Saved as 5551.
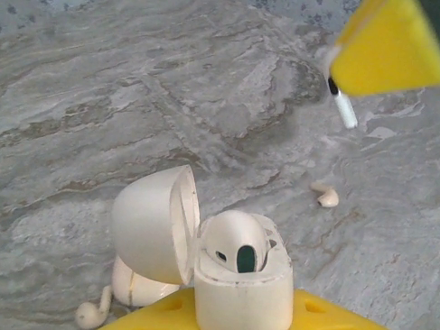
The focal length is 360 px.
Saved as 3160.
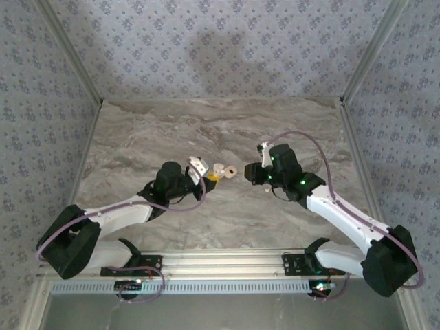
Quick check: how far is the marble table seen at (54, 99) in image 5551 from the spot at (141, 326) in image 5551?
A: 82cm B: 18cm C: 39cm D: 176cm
C: 39cm

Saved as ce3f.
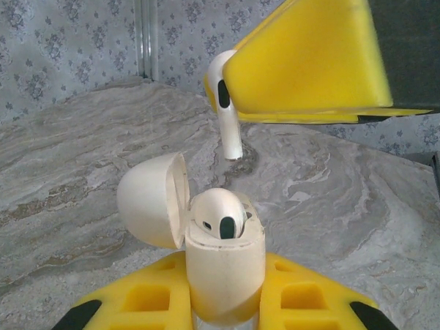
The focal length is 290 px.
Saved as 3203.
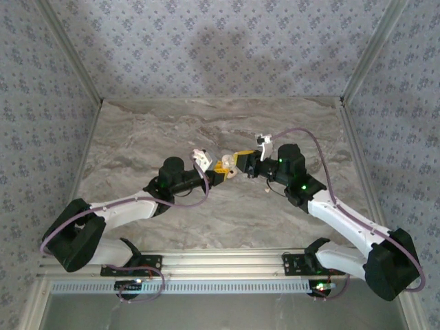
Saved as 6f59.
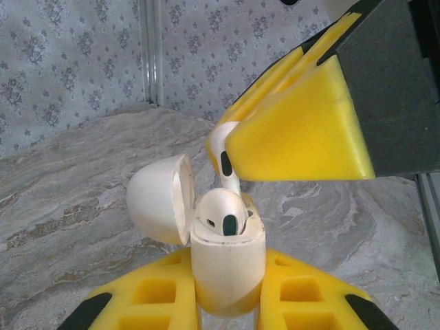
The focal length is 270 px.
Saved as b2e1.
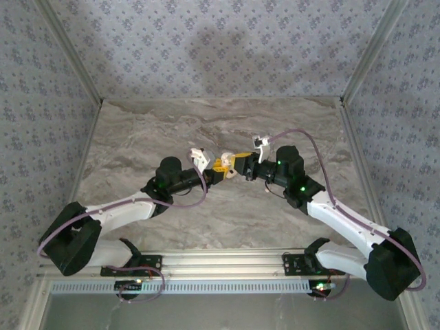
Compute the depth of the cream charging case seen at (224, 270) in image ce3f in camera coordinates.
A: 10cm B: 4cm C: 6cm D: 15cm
C: 6cm

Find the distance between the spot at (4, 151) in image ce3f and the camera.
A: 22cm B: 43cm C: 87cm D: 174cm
B: 43cm

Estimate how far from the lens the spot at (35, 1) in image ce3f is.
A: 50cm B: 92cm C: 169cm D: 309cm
A: 50cm

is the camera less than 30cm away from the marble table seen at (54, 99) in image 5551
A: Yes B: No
B: No

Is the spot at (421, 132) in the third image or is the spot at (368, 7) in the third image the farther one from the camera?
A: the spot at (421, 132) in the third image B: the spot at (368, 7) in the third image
A: the spot at (421, 132) in the third image

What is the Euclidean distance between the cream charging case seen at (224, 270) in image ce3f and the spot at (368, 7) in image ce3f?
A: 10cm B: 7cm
B: 7cm

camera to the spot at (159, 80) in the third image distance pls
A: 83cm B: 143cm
A: 83cm

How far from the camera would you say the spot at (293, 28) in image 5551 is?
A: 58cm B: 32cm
A: 58cm

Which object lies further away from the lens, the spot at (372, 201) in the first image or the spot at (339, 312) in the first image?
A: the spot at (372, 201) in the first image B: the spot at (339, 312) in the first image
A: the spot at (372, 201) in the first image

